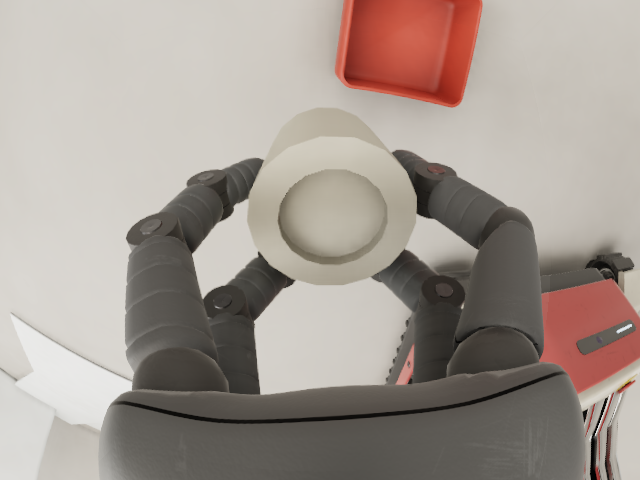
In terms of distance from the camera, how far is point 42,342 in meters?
0.506

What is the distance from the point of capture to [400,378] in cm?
49.7

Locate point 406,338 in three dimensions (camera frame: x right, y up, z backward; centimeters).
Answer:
(14.6, -16.6, -46.5)

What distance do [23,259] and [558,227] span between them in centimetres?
90.2

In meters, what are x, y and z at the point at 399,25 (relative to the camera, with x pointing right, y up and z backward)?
(0.068, 0.183, -0.198)

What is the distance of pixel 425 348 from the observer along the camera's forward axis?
8.5cm

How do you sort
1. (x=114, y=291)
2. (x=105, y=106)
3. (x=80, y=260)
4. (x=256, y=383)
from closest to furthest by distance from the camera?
(x=256, y=383) → (x=105, y=106) → (x=80, y=260) → (x=114, y=291)

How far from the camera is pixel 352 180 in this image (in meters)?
0.092

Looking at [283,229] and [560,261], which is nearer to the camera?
[283,229]

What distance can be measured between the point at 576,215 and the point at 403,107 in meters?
0.338

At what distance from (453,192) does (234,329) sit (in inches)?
3.36

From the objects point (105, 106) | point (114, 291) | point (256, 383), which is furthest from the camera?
point (114, 291)

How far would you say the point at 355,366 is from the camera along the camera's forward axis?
21.12 inches

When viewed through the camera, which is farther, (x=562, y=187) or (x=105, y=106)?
(x=562, y=187)

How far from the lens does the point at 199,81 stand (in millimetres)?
224

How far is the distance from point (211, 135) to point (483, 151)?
0.281 metres

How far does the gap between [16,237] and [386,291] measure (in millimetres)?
622

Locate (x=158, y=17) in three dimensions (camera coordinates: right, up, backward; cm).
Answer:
(-14.3, 19.7, -18.0)

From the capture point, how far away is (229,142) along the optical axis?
26.4 centimetres

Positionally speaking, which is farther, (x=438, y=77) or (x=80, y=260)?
(x=80, y=260)

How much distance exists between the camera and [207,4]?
0.593ft

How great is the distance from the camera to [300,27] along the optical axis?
0.202m

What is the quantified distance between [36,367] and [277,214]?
4.049 ft
